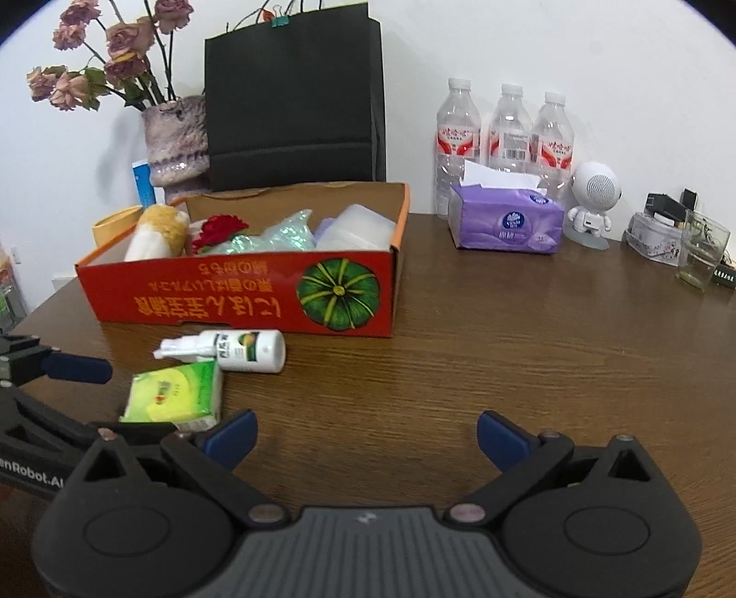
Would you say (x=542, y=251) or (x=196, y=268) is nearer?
(x=196, y=268)

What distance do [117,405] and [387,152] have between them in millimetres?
502

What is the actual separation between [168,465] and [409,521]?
6.3cm

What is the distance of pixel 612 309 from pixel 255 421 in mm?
341

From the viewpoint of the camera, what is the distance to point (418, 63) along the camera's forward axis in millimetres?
399

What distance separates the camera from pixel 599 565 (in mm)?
35

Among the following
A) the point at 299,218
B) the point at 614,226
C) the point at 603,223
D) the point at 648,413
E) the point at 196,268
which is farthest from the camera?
the point at 614,226

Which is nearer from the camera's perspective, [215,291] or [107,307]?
[215,291]

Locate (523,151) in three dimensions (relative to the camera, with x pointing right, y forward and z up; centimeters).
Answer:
(22.0, 40.1, 25.7)

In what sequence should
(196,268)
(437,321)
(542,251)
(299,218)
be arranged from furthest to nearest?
(542,251)
(299,218)
(437,321)
(196,268)

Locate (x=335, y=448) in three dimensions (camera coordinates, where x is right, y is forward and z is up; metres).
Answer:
(-0.018, 0.179, -0.063)

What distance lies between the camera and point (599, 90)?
1.130ft

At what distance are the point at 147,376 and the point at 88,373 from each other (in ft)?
0.144

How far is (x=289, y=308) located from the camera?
0.817ft

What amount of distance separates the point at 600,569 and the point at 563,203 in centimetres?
53.3

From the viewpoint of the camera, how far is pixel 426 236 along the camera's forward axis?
1.438ft

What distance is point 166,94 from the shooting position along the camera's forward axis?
414 mm

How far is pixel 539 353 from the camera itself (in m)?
0.236

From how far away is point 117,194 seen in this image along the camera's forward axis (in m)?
0.625

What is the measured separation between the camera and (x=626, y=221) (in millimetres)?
457

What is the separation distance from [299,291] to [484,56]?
0.465 m

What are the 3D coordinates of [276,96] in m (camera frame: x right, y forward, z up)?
(-0.122, 0.364, 0.313)

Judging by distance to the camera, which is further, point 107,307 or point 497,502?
point 107,307
